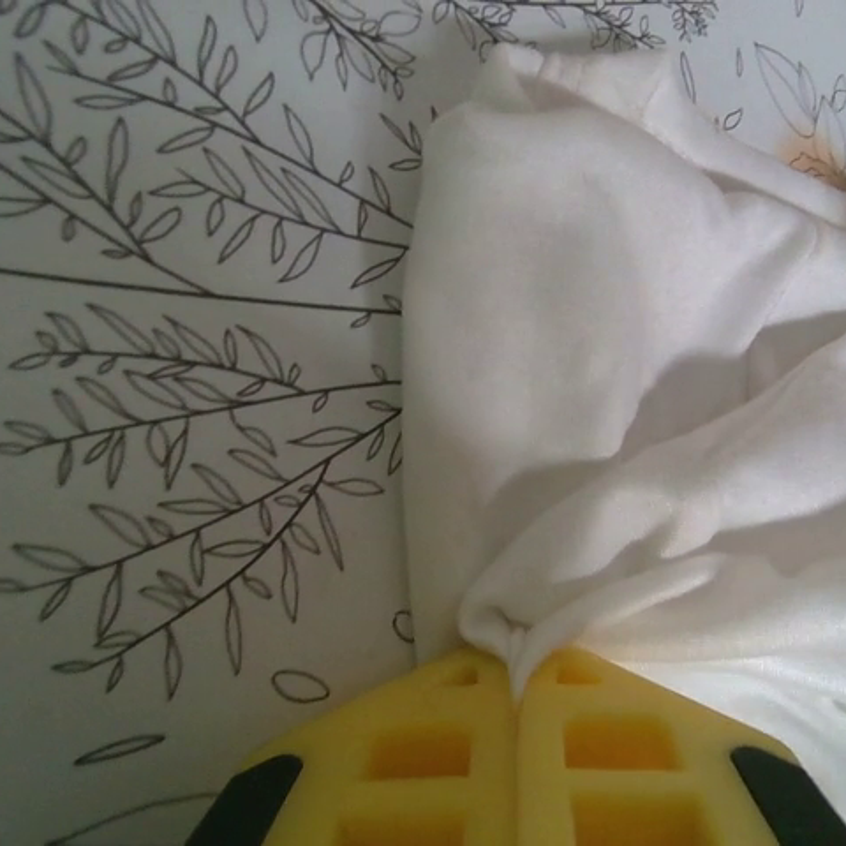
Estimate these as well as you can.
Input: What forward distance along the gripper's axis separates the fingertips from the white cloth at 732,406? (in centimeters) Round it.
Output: 4 cm
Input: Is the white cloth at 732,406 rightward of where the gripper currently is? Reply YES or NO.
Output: YES
